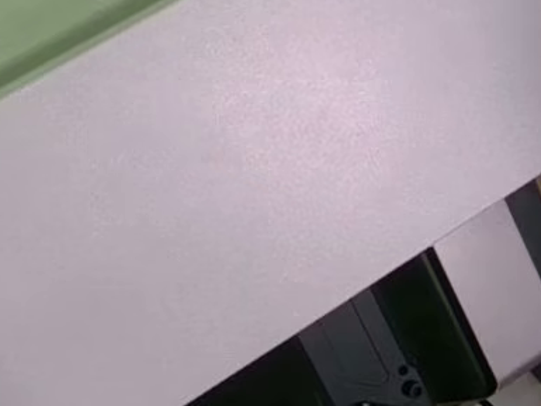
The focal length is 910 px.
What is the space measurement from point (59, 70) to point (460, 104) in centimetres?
16.8

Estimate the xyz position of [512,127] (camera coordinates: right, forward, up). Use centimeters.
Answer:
(10.2, 39.7, 3.3)

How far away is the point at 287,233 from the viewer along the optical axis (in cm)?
36.5

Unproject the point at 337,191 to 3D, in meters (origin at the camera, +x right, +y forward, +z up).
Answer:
(0.026, 0.370, 0.005)

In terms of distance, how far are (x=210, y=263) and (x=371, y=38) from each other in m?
0.109

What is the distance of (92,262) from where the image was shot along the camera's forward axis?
335 millimetres

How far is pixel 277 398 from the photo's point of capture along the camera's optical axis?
1.433ft

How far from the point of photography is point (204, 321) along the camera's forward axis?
358 millimetres

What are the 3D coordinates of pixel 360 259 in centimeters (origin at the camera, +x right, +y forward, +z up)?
(3.6, 38.1, -2.3)

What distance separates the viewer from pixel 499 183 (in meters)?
0.400

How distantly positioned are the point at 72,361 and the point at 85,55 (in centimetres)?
11.5

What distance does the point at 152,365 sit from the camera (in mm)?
353

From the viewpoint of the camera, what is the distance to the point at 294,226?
36.5 centimetres

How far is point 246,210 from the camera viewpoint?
35.6 centimetres

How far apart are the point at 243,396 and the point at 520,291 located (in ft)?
0.601

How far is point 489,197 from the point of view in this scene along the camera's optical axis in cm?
40.0

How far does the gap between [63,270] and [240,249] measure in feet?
0.229

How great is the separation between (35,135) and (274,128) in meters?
0.093
